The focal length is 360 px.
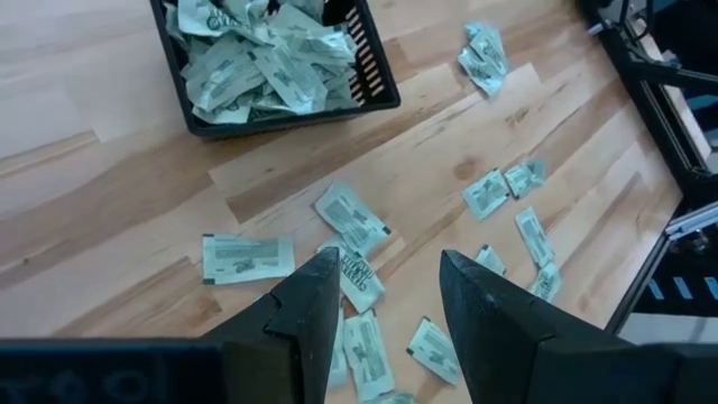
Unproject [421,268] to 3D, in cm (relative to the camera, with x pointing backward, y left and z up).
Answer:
(-32.5, -5.3, -5.6)

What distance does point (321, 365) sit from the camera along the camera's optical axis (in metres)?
0.08

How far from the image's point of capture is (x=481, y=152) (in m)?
0.39

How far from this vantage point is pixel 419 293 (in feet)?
1.04

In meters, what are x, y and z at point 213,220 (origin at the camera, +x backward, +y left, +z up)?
(-0.253, 0.103, -0.010)

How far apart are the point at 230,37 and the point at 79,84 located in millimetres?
101

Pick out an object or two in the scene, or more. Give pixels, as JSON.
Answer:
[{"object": "small black mesh tray", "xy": [269, 67]}]

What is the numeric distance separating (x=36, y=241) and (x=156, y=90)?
12.0 cm

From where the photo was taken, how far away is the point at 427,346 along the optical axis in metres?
0.31

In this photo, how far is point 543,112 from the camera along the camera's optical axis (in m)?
0.46

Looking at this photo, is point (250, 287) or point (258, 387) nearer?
point (258, 387)

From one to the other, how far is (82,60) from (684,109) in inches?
33.86

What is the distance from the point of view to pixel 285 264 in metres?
0.27

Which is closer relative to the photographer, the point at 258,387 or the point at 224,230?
the point at 258,387

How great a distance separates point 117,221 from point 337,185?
6.14 inches

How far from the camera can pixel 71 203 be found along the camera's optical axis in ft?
0.71

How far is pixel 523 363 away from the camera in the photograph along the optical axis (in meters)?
0.06

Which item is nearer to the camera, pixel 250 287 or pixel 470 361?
pixel 470 361
